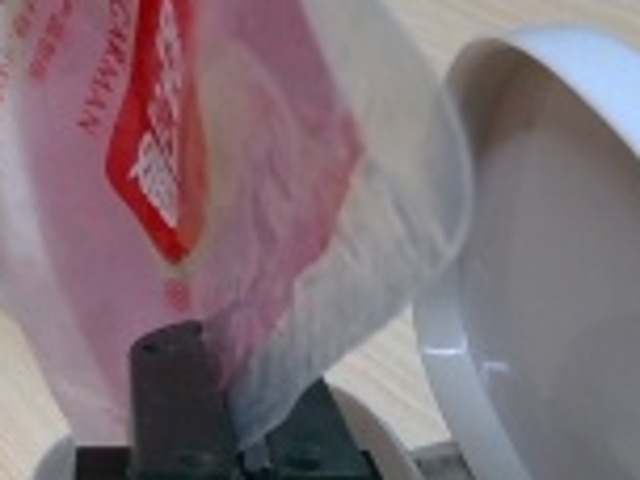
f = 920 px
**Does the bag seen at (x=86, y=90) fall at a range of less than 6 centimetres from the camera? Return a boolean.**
False

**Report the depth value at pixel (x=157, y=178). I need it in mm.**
111 millimetres.

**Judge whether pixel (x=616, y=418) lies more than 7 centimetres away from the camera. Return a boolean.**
True

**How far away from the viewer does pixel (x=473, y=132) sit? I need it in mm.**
164 millimetres.

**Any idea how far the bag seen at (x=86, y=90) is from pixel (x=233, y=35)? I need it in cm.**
3.3 centimetres.

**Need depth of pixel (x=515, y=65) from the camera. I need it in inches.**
5.8 inches.

